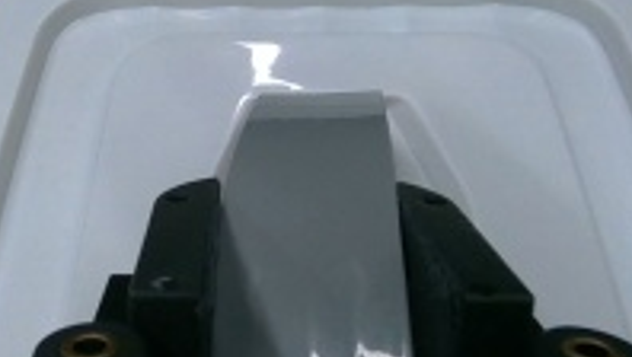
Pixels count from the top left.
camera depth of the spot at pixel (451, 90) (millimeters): 161
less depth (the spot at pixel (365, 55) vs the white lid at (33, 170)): white lid at (33, 170)
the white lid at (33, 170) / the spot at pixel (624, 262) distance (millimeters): 116
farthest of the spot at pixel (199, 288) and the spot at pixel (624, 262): spot at pixel (624, 262)
